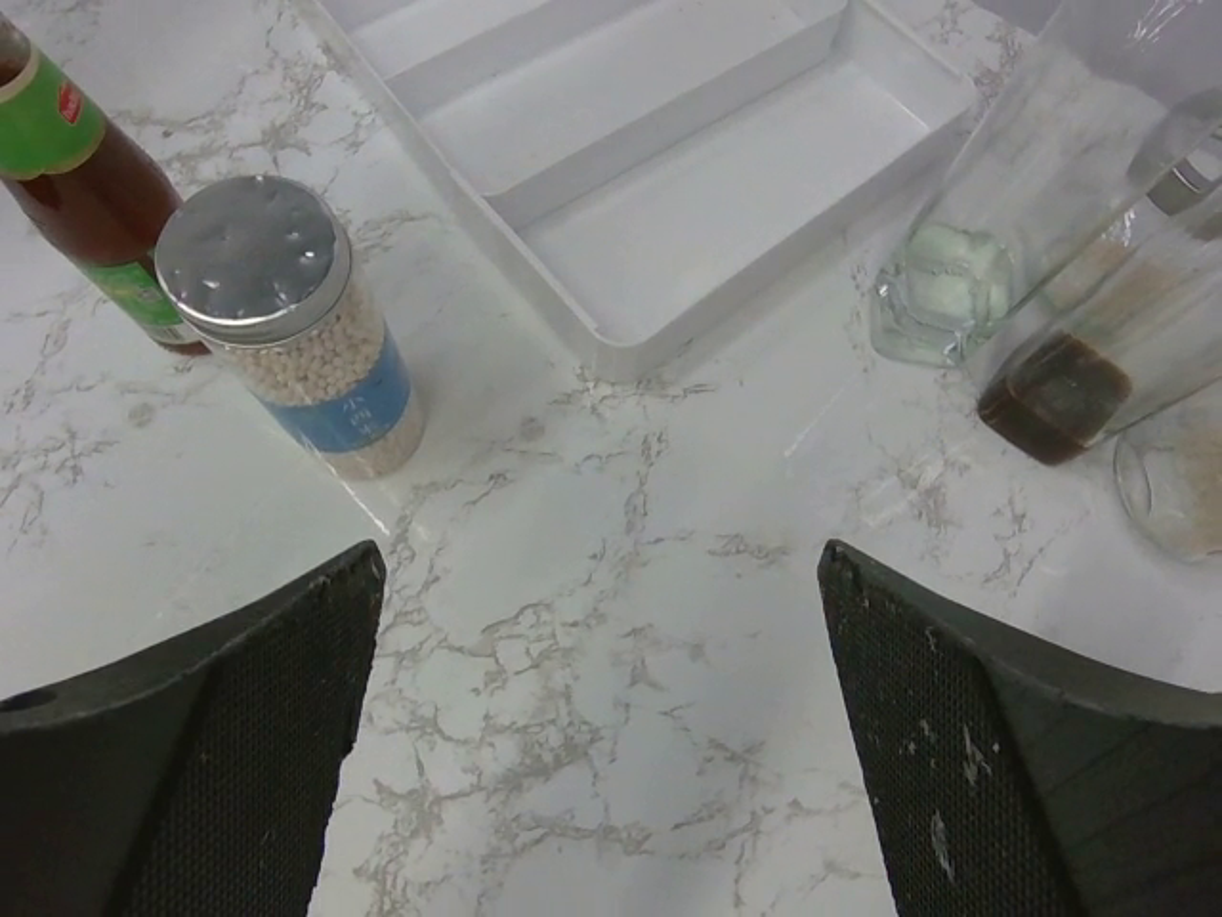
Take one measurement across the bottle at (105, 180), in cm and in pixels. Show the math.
Real span ≈ 5.0 cm
Edges: (48, 239), (138, 148)
Span in pixels = sqrt((138 - 48)^2 + (239 - 148)^2) = 128 px
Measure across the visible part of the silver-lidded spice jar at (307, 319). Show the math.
Real span ≈ 5.4 cm
Edges: (245, 377), (360, 271)
Span in pixels = sqrt((360 - 245)^2 + (377 - 271)^2) = 156 px
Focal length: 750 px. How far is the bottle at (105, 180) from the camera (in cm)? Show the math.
Depth = focal length * real span / span in pixels = 750 * 5.0 / 128 = 29.3 cm
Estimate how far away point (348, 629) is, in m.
0.131
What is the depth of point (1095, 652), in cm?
35.2
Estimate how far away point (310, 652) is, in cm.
11.5
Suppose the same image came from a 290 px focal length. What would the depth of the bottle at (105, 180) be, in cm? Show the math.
Depth = focal length * real span / span in pixels = 290 * 5.0 / 128 = 11.3 cm
